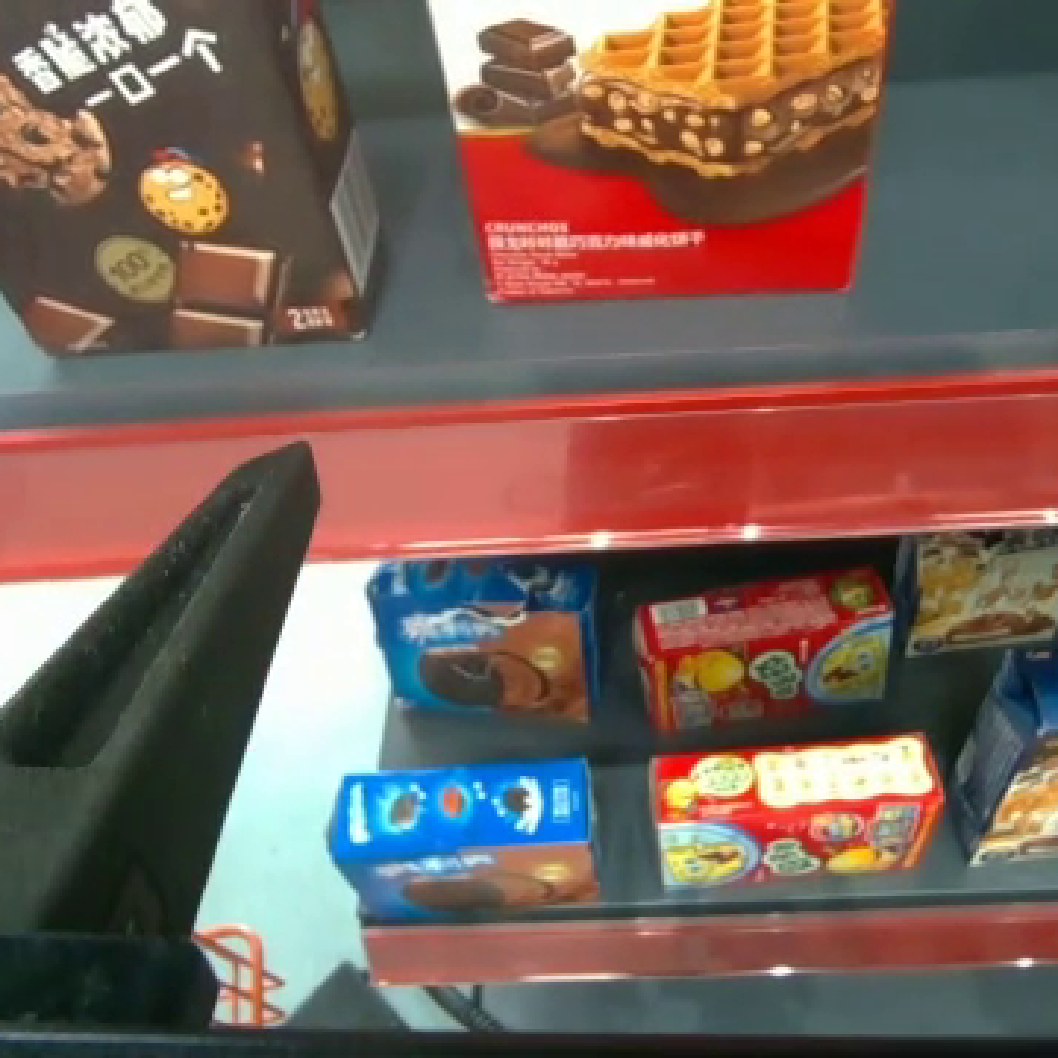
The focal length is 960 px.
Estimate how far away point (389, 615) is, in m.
0.506
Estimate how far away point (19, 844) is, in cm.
7.2
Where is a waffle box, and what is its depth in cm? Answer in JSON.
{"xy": [127, 136], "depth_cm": 18.9}
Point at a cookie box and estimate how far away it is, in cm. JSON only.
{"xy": [827, 806], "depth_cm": 42.8}
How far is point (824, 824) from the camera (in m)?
0.435
